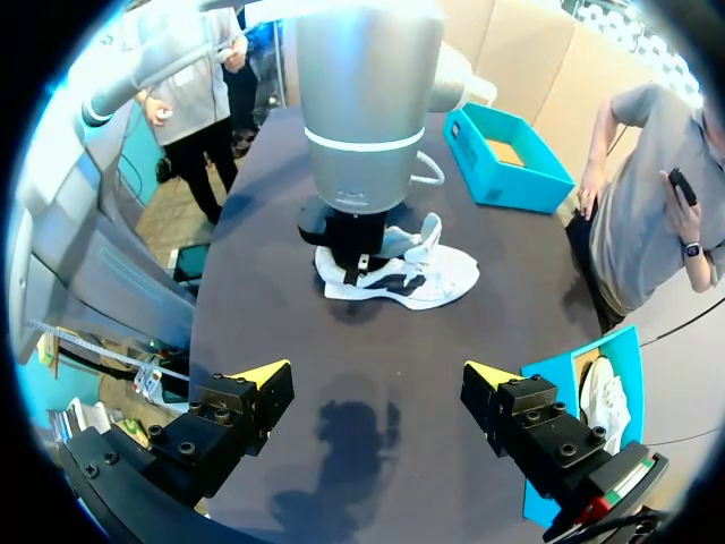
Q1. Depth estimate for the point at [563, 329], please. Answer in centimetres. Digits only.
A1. 42.8

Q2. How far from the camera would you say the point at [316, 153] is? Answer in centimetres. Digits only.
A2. 16.3

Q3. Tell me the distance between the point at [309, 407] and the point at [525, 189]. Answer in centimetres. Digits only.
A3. 67.3

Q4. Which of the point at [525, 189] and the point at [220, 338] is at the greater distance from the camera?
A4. point at [525, 189]

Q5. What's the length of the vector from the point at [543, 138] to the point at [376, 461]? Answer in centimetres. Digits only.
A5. 280.8

